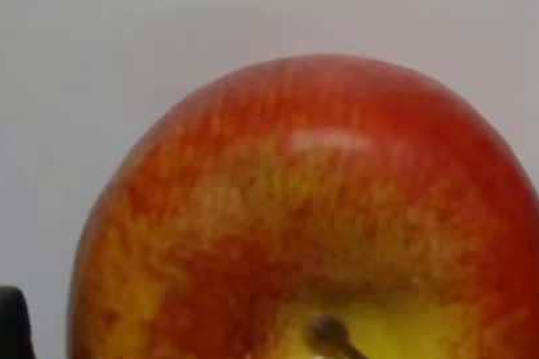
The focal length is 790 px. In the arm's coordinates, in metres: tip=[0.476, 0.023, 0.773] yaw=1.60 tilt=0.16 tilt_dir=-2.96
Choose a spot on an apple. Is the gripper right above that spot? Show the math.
Apple: pixel (315, 213)
Spot straight below the gripper: (361, 291)
Offset right in the image ≈ -0.007 m
Offset up in the image ≈ 0.016 m
Image right, in the arm's axes = (cos(yaw), sin(yaw)) = (cos(1.60), sin(1.60)) = (-0.029, 1.000)
Image up, in the arm's axes = (-sin(yaw), cos(yaw)) = (-1.000, -0.029)
Move = offset right × image right + offset up × image up = -0.007 × (-0.029, 1.000) + 0.016 × (-1.000, -0.029) = (-0.016, -0.007) m
Target = tip + move = (0.476, 0.023) + (-0.016, -0.007) = (0.460, 0.016) m
Distance to move = √((-0.016)² + (-0.007)²) = 0.017 m
Lined up (within 0.02 m)? 0.017 < 0.02, so yes
